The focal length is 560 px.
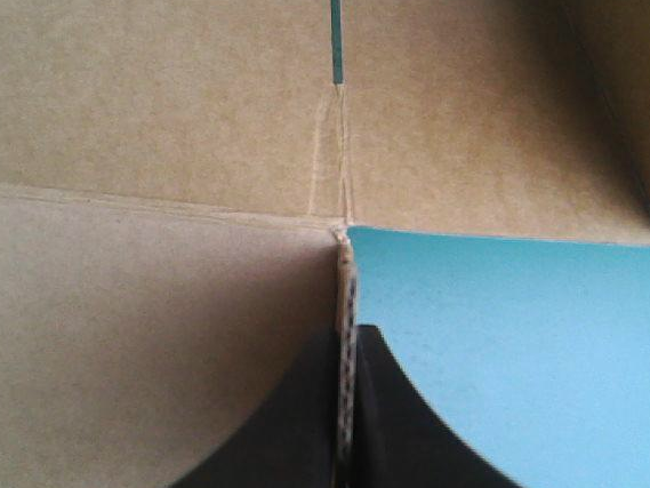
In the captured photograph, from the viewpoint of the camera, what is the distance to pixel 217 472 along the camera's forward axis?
70 mm

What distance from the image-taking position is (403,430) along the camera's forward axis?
0.081m

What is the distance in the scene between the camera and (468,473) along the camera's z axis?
0.070 metres

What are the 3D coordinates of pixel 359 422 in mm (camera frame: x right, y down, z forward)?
(5, 27, 87)

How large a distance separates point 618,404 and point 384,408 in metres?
0.368

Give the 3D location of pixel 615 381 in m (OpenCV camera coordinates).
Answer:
(0.199, 0.094, 0.392)

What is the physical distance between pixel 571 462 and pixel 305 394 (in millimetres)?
332

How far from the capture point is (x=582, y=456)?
0.364 metres

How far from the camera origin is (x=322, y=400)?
0.089m

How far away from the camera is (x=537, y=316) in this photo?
1.216ft

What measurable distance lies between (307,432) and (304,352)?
0.026m

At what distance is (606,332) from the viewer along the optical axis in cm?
39.7

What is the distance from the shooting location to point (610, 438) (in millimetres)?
379

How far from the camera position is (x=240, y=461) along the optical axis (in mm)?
72

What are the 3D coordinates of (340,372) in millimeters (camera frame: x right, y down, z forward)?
(3, 21, 95)
